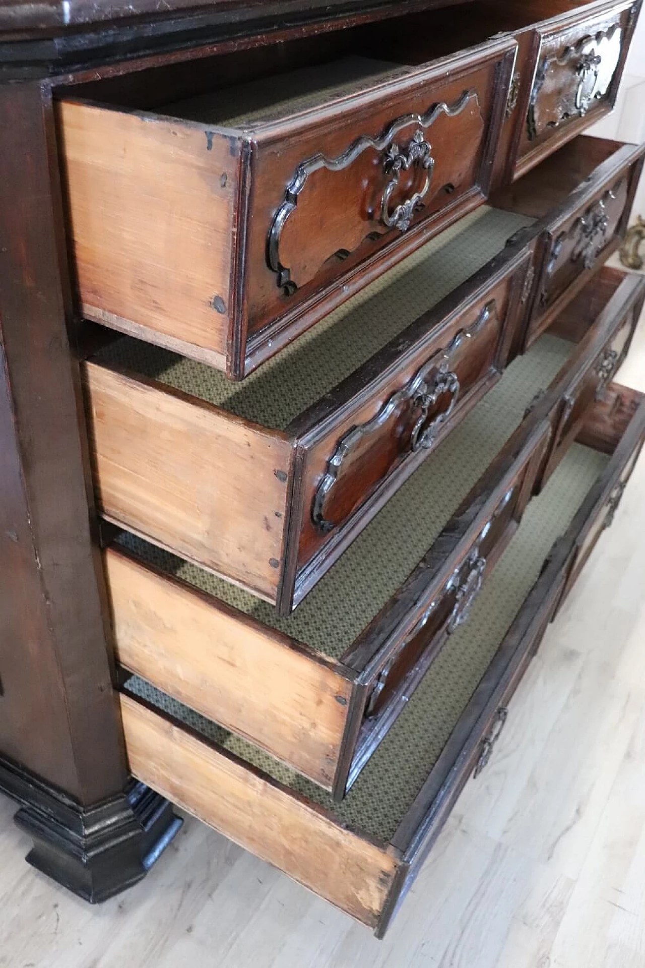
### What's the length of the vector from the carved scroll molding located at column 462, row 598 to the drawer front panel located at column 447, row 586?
0.3 ft

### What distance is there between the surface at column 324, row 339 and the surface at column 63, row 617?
1.3 ft

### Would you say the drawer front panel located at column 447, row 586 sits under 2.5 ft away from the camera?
no

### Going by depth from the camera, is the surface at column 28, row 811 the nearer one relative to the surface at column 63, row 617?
no

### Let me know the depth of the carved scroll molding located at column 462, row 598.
4.8 ft

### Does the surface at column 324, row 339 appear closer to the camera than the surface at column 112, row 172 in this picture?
no

